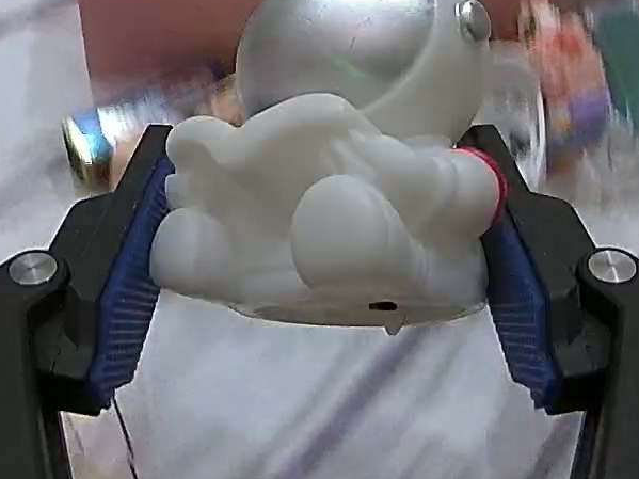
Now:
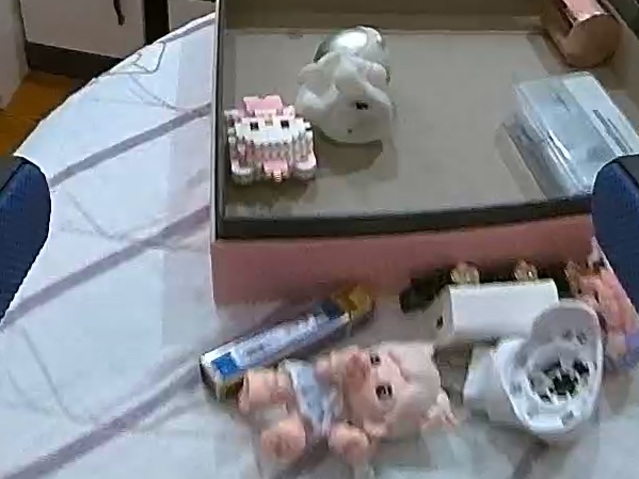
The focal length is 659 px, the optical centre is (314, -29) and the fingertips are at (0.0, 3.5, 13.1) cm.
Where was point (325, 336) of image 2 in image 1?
[209, 92]
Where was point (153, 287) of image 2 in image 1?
[20, 65]
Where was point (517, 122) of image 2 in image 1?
out of view
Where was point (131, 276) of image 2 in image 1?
out of view
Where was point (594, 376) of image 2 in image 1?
[536, 153]
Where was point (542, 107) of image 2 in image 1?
out of view
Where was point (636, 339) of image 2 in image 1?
[581, 107]
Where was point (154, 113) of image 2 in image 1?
out of view
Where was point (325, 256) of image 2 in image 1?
[210, 1]
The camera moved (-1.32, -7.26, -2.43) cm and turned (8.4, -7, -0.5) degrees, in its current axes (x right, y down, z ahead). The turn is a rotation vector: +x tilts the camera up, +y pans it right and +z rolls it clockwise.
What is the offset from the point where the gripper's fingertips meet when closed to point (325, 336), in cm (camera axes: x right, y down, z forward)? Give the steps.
Same point in image 1: (209, 92)
Lens distortion: too large to triangulate
Depth by eye: about 24.4 cm
Right of the camera: about 0.5 cm
Down from the camera: about 15.2 cm
Offset = (right, down, depth) - fingertips = (0.5, 15.2, 24.4) - (0.0, 3.5, 13.1) = (0.5, 11.7, 11.3) cm
Between the fingers? no
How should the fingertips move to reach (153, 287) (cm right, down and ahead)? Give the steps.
Same point in image 1: (20, 65)
Lens distortion: too large to triangulate
Depth by eye: about 26.5 cm
Right of the camera: about -7.2 cm
Down from the camera: about 14.2 cm
Offset = (right, down, depth) - fingertips = (-7.2, 14.2, 26.5) - (0.0, 3.5, 13.1) = (-7.2, 10.7, 13.4) cm
Between the fingers? no
